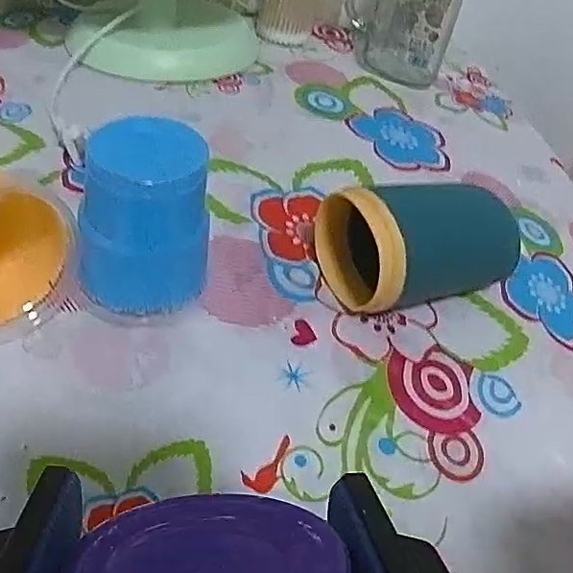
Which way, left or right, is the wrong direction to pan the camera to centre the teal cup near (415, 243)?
left
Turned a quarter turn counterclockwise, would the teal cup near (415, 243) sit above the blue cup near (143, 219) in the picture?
yes
